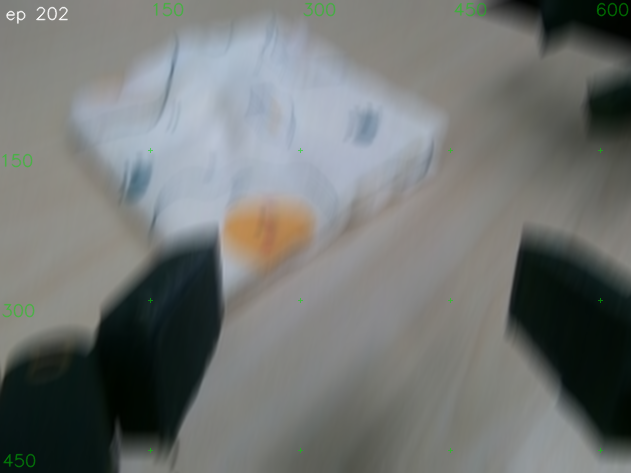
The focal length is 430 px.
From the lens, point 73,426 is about 5 centimeters away.
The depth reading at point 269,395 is 15 centimeters.
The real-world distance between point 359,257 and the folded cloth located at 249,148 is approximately 8 centimeters.
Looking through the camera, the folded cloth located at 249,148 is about 21 centimeters away.
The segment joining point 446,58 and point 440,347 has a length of 24 centimeters.
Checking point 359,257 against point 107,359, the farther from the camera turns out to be point 359,257.
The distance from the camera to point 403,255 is 19 centimeters.
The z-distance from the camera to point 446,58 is 32 centimeters.
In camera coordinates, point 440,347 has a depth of 16 centimeters.
